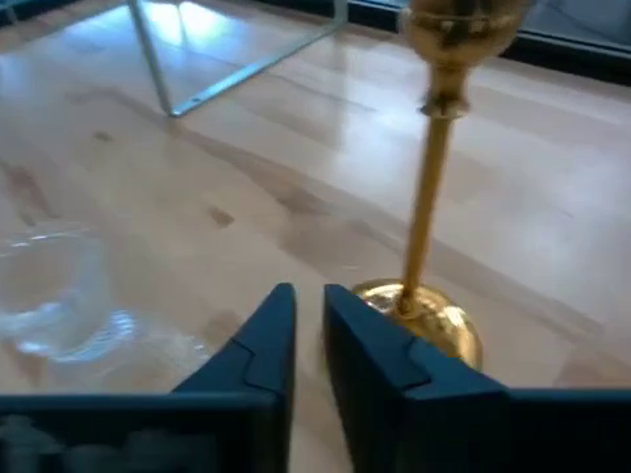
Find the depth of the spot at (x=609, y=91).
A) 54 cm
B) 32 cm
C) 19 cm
B
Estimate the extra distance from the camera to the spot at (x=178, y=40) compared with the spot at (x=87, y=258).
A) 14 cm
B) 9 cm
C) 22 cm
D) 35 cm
C
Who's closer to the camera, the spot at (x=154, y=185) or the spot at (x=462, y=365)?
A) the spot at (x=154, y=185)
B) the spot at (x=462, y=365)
B
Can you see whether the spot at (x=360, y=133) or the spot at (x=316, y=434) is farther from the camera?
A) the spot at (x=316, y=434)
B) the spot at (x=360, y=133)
B
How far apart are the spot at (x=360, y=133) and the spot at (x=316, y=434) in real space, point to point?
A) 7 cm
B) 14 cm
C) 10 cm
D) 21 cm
D
